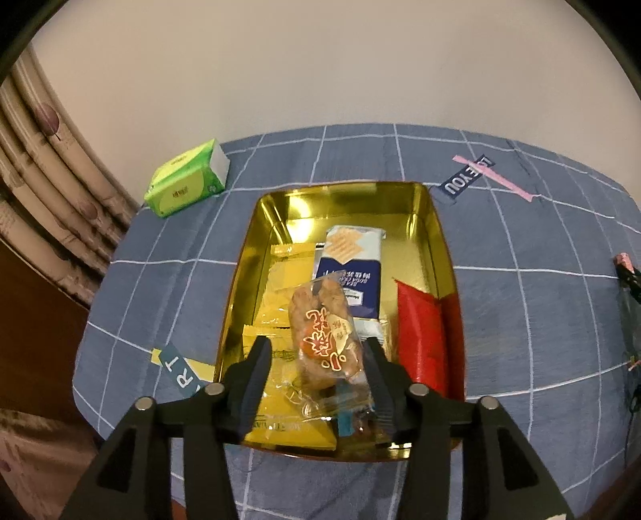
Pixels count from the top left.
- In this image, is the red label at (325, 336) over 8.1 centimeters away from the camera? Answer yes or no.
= Yes
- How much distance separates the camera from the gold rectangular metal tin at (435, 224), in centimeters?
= 19.7
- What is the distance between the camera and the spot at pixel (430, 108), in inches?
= 12.6
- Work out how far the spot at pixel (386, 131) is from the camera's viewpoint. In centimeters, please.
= 35.4
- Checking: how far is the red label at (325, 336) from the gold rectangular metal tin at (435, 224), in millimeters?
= 139
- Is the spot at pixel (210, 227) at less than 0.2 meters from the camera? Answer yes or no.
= No
